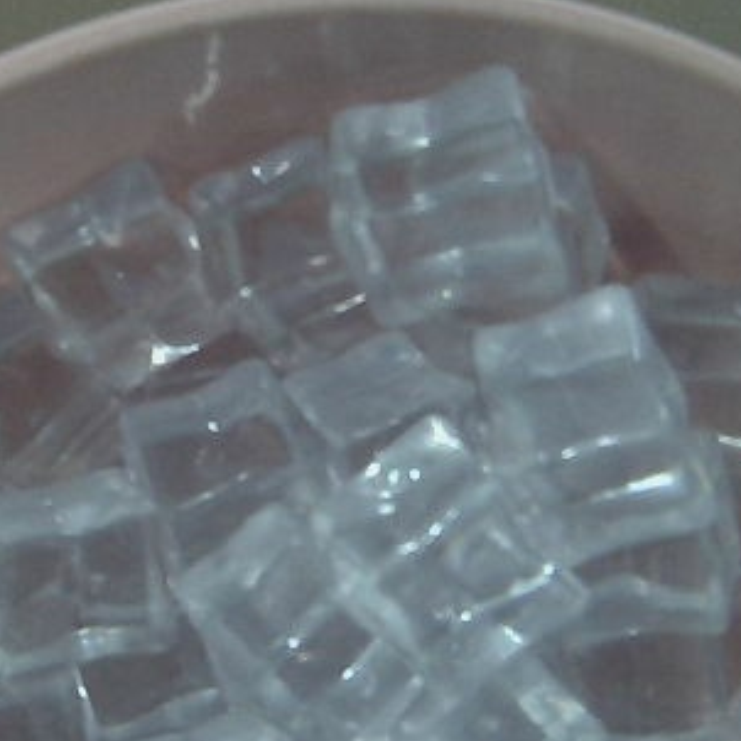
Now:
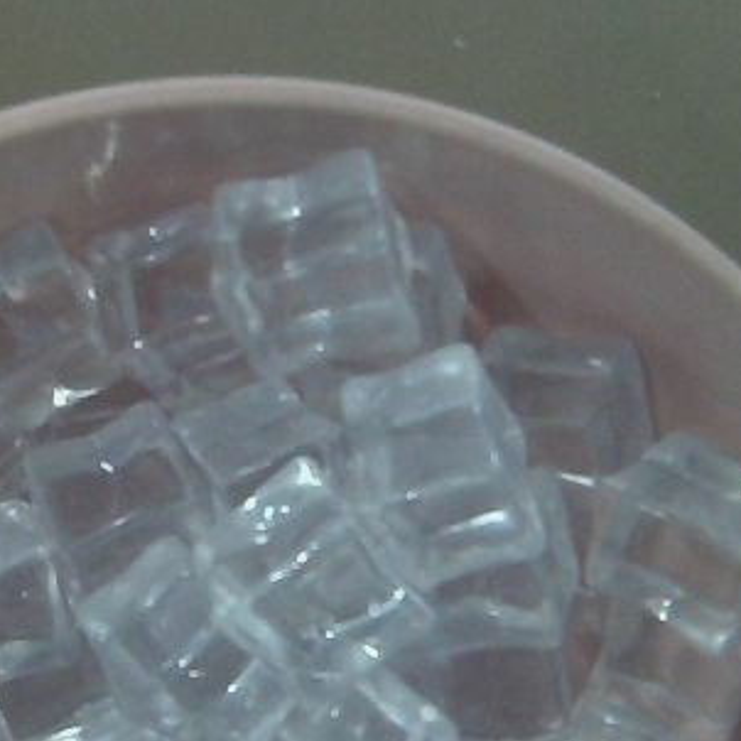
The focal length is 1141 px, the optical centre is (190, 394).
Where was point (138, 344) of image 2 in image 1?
[245, 292]
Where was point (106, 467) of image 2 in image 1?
[212, 427]
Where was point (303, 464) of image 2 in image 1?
[434, 423]
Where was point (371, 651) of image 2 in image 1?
[513, 634]
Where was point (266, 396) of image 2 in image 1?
[384, 355]
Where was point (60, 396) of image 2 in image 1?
[158, 353]
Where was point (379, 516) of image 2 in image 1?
[521, 482]
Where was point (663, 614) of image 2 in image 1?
out of view
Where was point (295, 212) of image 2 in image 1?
[423, 141]
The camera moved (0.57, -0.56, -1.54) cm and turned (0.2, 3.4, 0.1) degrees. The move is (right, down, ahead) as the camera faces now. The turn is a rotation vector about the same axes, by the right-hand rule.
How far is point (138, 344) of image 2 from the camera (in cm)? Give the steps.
Same point in image 1: (245, 292)
Lens distortion: small
Corrected for the turn = (245, 292) rotated by (-0.2, -3.4, -0.1) degrees = (177, 296)
Disparity in y = 296 − 344 = -48 px
Pixels from centre = 296 − 394 = -98 px
Depth = (focal length × move down − pixels from centre × move ahead) ÷ disparity = (1141 × (-0.56) − (-98) × (-1.54)) ÷ (-48) = (-638.96 − 150.92) ÷ (-48) = -789.88 ÷ (-48) = 16.5 cm
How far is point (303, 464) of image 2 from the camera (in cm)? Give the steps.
Same point in image 1: (434, 423)
Lens distortion: small
Corrected for the turn = (434, 423) rotated by (-0.2, -3.4, -0.1) degrees = (364, 426)
Disparity in x = 364 − 303 = 61 px
Pixels from centre = 364 − 190 = 174 px
Depth = (focal length × move right − pixels from centre × move ahead) ÷ disparity = (1141 × 0.57 − 174 × (-1.54)) ÷ 61 = (650.37 − (-267.96)) ÷ 61 = 918.33 ÷ 61 = 15.1 cm
